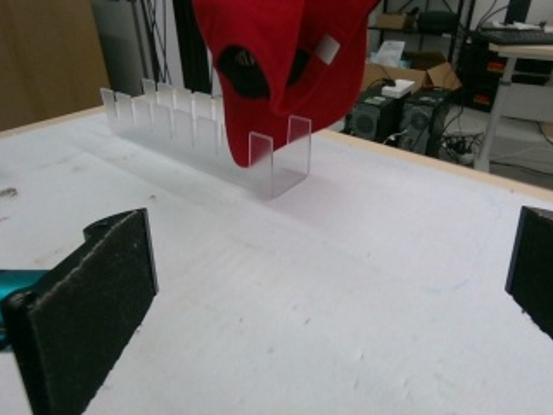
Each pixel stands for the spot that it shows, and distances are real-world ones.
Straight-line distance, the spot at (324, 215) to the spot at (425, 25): 3016 mm.
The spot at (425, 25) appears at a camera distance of 2801 mm.
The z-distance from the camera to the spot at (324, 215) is 361 mm.
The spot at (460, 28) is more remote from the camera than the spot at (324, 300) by 2442 mm.
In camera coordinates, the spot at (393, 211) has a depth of 364 mm.
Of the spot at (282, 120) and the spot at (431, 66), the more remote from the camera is the spot at (431, 66).
